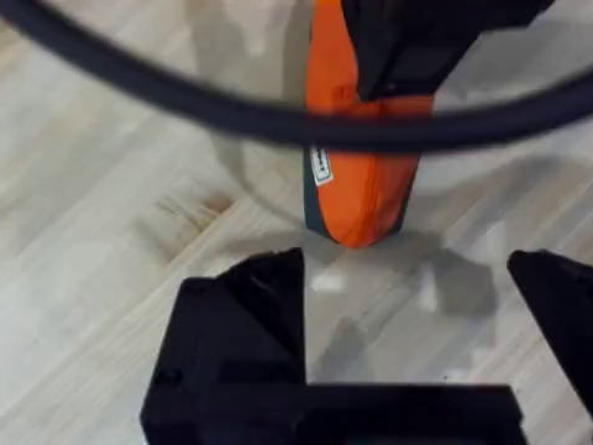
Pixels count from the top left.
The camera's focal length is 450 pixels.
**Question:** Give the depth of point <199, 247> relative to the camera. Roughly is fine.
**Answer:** Looks like 0.37 meters.

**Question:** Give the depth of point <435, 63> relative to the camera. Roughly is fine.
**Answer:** Looks like 0.20 meters.

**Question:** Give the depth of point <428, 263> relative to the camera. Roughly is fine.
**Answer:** Looks like 0.36 meters.

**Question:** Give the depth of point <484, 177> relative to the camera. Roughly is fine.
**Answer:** Looks like 0.37 meters.

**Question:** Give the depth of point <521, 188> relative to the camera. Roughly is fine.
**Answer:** Looks like 0.37 meters.

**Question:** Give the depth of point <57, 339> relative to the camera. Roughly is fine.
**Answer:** Looks like 0.36 meters.

